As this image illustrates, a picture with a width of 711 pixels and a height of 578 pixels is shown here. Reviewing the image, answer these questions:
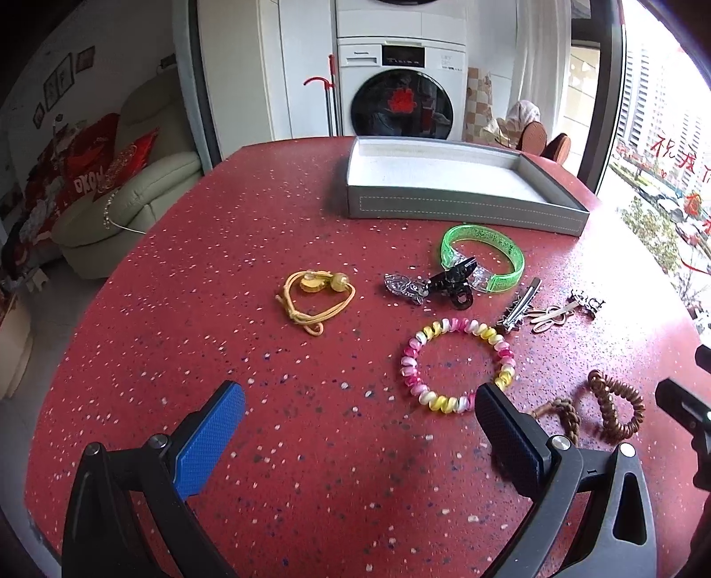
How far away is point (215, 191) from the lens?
0.36m

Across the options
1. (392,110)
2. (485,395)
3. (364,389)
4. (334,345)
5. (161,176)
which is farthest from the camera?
(392,110)

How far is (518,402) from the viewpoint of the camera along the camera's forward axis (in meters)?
0.14

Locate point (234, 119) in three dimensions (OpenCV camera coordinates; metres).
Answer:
(-0.512, -0.763, 0.858)

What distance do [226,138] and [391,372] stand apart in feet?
4.00

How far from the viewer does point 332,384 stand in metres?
0.15

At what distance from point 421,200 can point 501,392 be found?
0.20m

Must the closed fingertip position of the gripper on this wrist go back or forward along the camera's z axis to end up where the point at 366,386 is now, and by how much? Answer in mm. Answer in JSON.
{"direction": "forward", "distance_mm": 20}

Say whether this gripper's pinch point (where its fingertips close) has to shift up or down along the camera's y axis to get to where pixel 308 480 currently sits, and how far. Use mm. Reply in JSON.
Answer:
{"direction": "down", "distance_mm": 53}

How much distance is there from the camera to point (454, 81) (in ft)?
2.98

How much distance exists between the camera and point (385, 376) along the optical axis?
154mm

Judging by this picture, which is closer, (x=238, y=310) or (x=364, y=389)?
(x=364, y=389)

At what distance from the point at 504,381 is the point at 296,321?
135 millimetres

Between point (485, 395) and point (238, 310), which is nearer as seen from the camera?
point (485, 395)

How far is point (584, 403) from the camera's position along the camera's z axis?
126 millimetres

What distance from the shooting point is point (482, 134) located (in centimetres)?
92.6

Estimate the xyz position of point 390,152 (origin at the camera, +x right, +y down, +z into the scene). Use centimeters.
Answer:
(5.1, -24.3, 39.0)

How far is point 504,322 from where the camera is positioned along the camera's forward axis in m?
0.17

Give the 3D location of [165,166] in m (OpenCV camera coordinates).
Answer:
(-0.767, -0.548, 0.785)

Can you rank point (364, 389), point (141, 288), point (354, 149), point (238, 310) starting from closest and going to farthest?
1. point (364, 389)
2. point (238, 310)
3. point (141, 288)
4. point (354, 149)

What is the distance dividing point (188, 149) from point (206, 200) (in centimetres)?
106.6

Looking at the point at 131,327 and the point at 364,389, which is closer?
the point at 364,389

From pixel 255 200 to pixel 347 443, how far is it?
0.997 feet

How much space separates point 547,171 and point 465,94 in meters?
0.93

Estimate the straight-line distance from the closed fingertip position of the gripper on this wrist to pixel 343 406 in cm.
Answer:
2.6

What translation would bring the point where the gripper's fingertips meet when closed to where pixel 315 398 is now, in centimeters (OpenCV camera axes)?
(-2.4, 1.8, 1.6)

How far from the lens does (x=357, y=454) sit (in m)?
0.12
